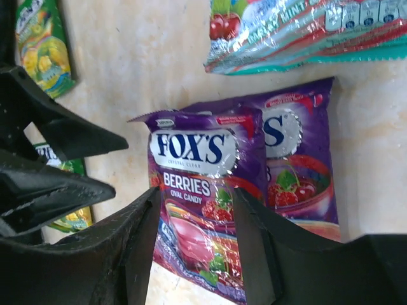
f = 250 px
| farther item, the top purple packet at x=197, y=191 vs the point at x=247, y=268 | The top purple packet at x=197, y=191. |
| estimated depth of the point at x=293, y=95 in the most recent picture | 167 millimeters. |
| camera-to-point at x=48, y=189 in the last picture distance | 186 millimeters. |
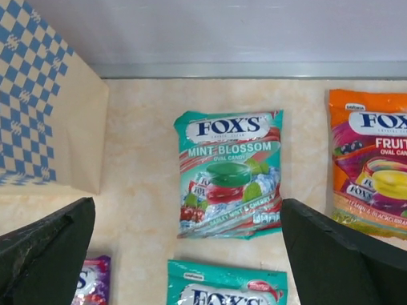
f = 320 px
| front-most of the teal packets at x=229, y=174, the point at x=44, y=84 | The point at x=44, y=84. |
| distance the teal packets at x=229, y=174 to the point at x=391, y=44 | 252 millimeters. |
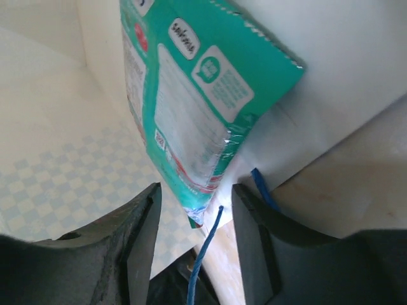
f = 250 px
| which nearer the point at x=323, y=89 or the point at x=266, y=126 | The point at x=323, y=89. |
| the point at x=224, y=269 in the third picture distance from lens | 265 millimeters. |
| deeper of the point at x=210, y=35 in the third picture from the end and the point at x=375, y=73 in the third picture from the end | The point at x=210, y=35 in the third picture from the end. |
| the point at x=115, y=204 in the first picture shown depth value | 339 millimeters. |
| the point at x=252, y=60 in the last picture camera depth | 80 millimeters. |
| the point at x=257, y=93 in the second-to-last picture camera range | 412 millimeters. |
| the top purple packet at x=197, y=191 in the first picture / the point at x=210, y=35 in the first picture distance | 117 millimeters. |
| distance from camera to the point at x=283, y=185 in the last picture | 106 millimeters. |
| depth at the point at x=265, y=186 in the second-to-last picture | 347 millimeters. |
